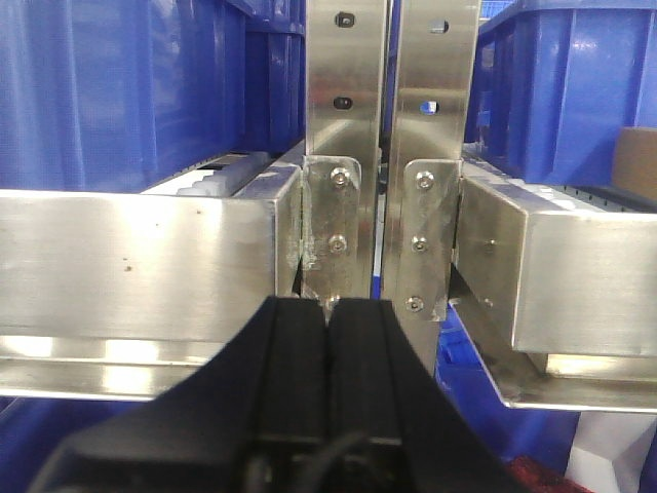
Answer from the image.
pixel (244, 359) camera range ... 9 cm
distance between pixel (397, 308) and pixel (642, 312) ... 17 cm
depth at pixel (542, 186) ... 52 cm
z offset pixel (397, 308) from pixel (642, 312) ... 14 cm
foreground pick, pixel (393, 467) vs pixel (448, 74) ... pixel (393, 467)
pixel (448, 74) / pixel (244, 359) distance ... 28 cm
